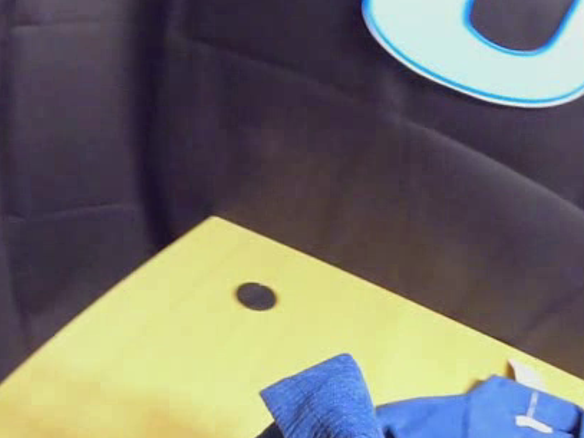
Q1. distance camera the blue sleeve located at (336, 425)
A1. Its depth is about 15.5 cm.

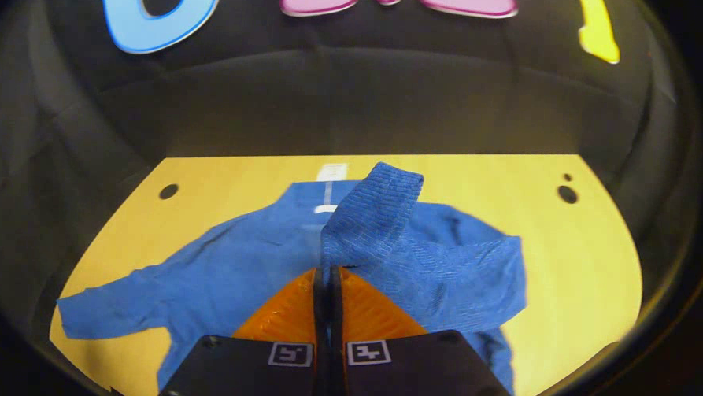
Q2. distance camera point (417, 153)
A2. Its depth is about 50.6 cm.

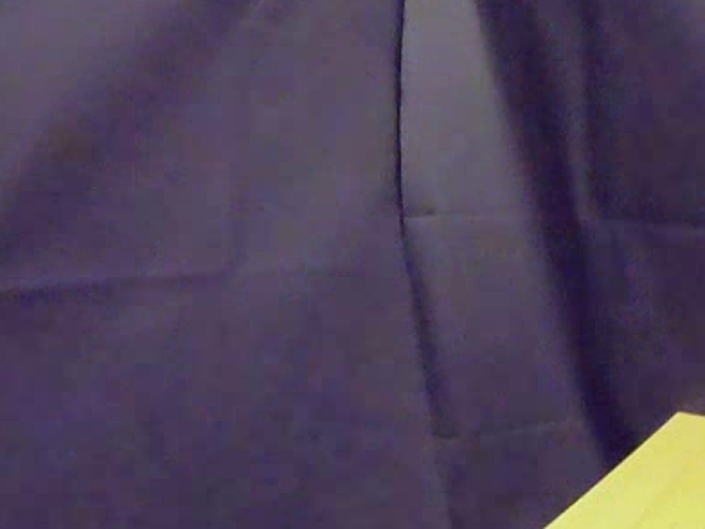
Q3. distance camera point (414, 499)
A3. Its depth is about 78.4 cm.

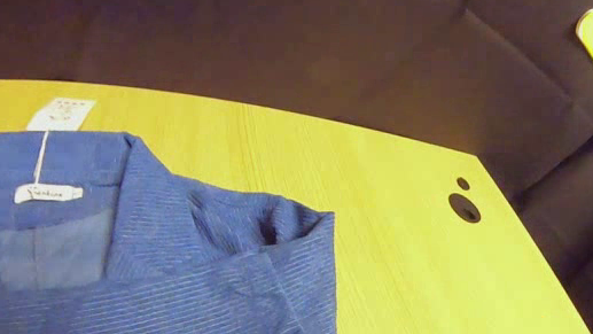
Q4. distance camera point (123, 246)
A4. Its depth is about 22.7 cm.

